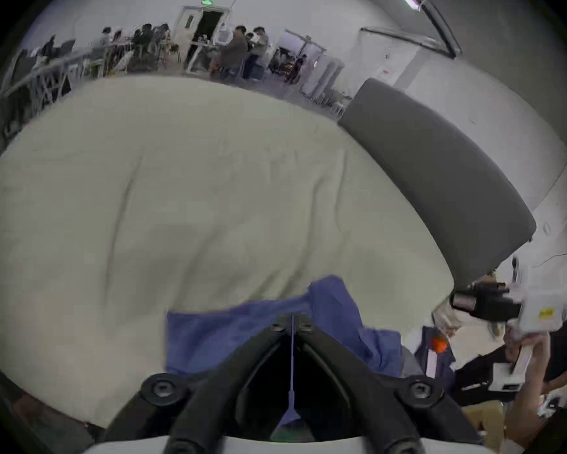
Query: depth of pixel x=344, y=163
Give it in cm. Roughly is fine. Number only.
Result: 68
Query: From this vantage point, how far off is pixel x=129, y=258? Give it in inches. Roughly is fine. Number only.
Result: 8
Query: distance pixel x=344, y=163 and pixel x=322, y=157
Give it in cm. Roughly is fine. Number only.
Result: 11
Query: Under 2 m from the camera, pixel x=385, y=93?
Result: yes
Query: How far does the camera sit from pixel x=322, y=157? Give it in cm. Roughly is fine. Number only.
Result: 64
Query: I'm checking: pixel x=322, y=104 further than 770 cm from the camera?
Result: no
